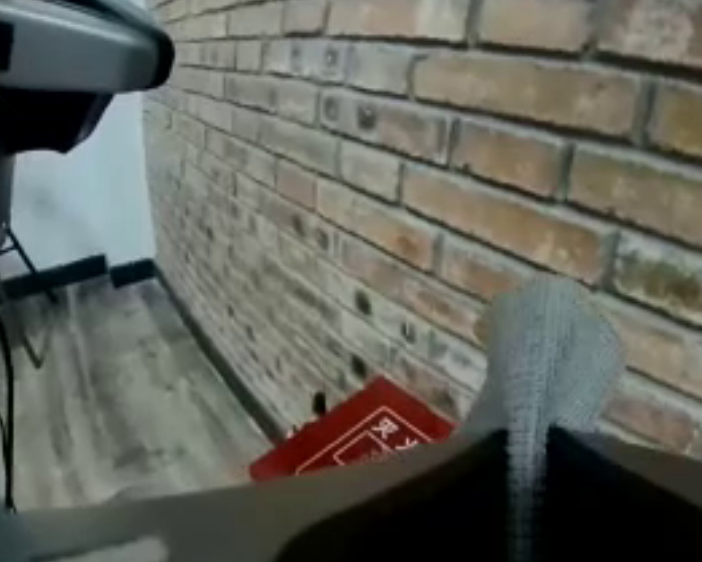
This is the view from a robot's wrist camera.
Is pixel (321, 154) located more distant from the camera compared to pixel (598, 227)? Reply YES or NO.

YES

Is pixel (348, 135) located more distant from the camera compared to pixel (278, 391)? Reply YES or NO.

NO

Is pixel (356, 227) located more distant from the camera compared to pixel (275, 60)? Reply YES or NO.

NO

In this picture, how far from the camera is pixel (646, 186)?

around 223 mm

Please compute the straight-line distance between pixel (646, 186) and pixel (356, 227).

around 365 mm

